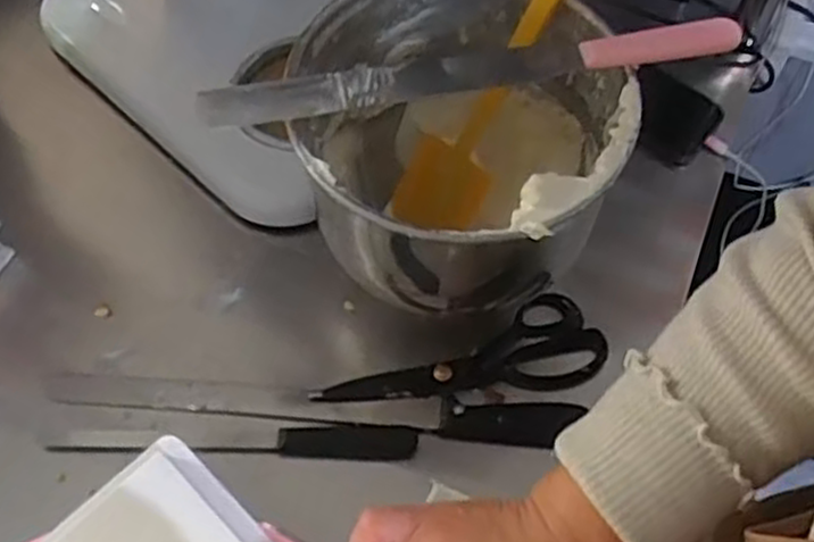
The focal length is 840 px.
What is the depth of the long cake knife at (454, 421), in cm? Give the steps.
Opposite edges: (185, 410), (571, 424)
Physical size across the line of sight ≈ 28.7 cm
Size in the image = √((571 - 185)² + (424 - 410)²) = 386 px
Distance from the camera = focal length · physical size / size in the image = 840 · 28.7 / 386 = 62.5 cm
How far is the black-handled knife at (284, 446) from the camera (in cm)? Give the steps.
Opposite edges: (57, 443), (420, 441)
Physical size across the line of sight ≈ 26.3 cm
Size in the image = √((420 - 57)² + (443 - 441)²) = 363 px
Distance from the camera = focal length · physical size / size in the image = 840 · 26.3 / 363 = 60.9 cm
